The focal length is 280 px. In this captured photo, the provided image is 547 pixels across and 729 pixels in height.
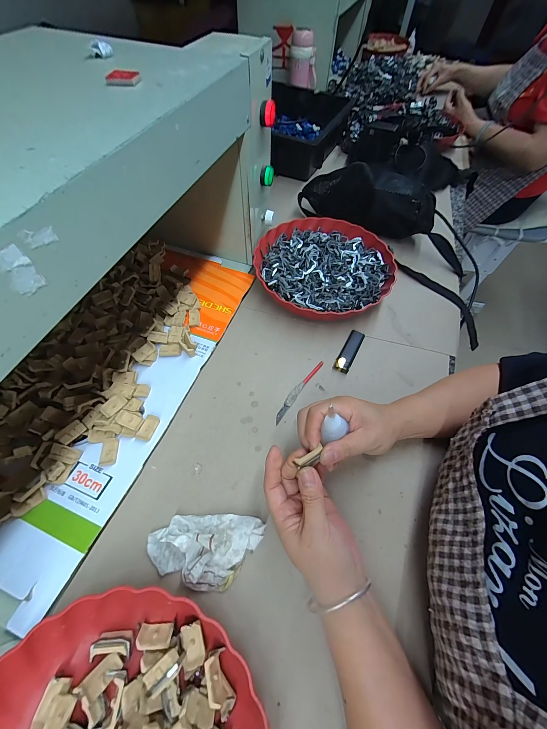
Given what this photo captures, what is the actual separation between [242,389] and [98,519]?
0.225 meters

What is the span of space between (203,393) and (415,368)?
32.7cm

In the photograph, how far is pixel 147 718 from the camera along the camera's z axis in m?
0.233

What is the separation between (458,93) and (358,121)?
0.557 metres

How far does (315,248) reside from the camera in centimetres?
53.0

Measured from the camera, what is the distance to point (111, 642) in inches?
10.10

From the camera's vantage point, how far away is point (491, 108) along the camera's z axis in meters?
0.970

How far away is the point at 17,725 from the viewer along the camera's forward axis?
0.235 metres

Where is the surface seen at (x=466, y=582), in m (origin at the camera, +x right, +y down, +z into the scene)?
(0.147, 0.166, 0.210)

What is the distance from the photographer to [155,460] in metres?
0.354

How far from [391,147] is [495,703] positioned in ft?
3.281

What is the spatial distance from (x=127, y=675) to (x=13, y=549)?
16.9 centimetres

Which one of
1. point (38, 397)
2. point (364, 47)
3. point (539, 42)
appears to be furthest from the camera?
point (364, 47)

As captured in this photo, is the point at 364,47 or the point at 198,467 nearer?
the point at 198,467

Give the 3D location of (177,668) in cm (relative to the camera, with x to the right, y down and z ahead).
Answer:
(-8.2, 26.1, 23.8)

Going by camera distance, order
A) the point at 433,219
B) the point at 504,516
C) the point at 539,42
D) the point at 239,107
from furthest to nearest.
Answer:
the point at 539,42 → the point at 433,219 → the point at 239,107 → the point at 504,516

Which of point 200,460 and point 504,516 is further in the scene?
point 200,460

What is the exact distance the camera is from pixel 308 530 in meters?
0.246

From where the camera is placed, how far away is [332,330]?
18.44 inches

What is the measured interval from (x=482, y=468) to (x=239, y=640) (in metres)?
0.287

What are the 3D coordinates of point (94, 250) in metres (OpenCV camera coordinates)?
(-0.129, -0.082, 0.199)

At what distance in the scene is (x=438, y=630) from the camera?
0.221 metres

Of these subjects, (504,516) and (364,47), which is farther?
(364,47)
